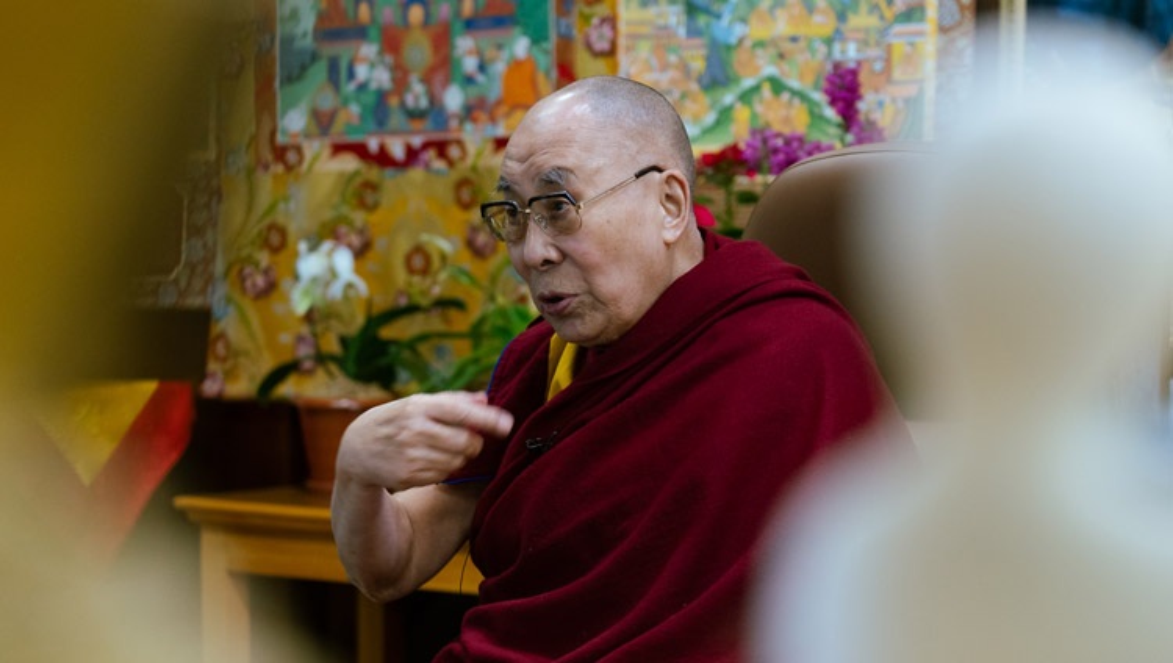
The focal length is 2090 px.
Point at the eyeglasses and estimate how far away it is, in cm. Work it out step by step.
Pixel: (545, 211)
Endpoints: (488, 227), (662, 171)
Size in pixels = sqrt((662 - 488)^2 + (227 - 171)^2) = 183 px
Real size ≈ 15.6 cm
Distance = focal length * real size / size in pixels = 2090 * 15.6 / 183 = 178.2 cm
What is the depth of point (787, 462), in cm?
167.0
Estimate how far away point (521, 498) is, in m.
1.800
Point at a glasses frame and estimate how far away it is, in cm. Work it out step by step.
Pixel: (552, 196)
Endpoints: (485, 225), (663, 171)
Size in pixels = sqrt((663 - 485)^2 + (225 - 171)^2) = 186 px
Real size ≈ 16.0 cm
Distance = focal length * real size / size in pixels = 2090 * 16.0 / 186 = 179.8 cm
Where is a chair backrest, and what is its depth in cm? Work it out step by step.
Pixel: (832, 240)
Endpoints: (814, 158), (907, 415)
Size in pixels = sqrt((907 - 814)^2 + (415 - 158)^2) = 273 px
Real size ≈ 25.1 cm
Distance = focal length * real size / size in pixels = 2090 * 25.1 / 273 = 192.2 cm
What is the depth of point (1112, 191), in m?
0.762
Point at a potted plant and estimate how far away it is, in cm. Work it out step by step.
Pixel: (344, 349)
Endpoints: (322, 490), (351, 252)
Size in pixels = sqrt((351 - 322)^2 + (490 - 252)^2) = 240 px
Real size ≈ 31.4 cm
Distance = focal length * real size / size in pixels = 2090 * 31.4 / 240 = 273.4 cm
